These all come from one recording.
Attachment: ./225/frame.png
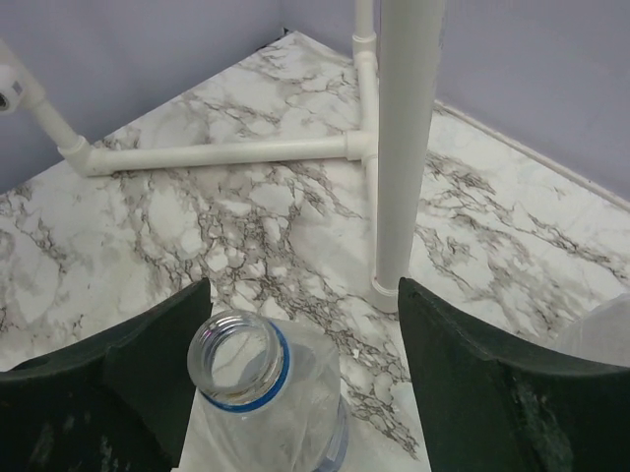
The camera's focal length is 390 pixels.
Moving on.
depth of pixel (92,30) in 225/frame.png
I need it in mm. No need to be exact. 493 millimeters
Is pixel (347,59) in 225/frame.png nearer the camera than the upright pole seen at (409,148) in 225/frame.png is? no
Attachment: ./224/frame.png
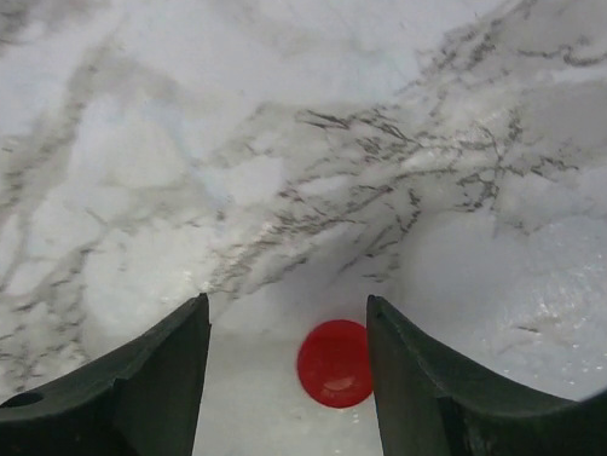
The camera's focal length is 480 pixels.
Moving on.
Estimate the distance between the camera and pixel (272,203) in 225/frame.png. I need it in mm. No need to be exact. 444 millimeters
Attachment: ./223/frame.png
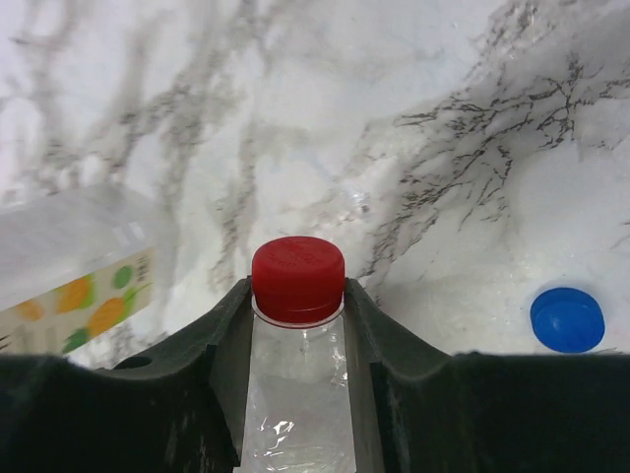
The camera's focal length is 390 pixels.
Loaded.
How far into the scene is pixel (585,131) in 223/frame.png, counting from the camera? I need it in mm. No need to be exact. 162 millimeters
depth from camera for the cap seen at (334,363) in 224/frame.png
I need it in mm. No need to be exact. 176 millimeters
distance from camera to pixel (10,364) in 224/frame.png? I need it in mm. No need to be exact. 217 millimeters
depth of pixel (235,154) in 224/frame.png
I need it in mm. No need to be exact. 187 millimeters
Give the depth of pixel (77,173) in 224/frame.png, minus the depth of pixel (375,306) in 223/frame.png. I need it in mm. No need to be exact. 90 millimeters
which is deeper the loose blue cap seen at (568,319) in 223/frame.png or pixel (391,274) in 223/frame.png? pixel (391,274) in 223/frame.png
